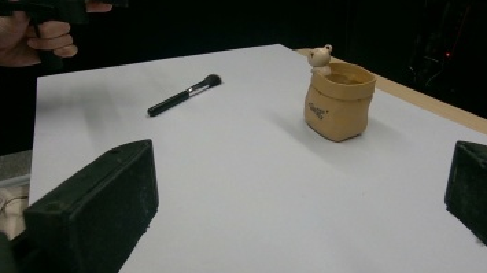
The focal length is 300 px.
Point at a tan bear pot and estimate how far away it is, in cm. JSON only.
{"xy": [339, 93], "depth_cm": 33.3}
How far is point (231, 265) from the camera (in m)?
0.22
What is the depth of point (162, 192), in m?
0.28
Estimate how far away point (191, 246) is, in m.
0.23
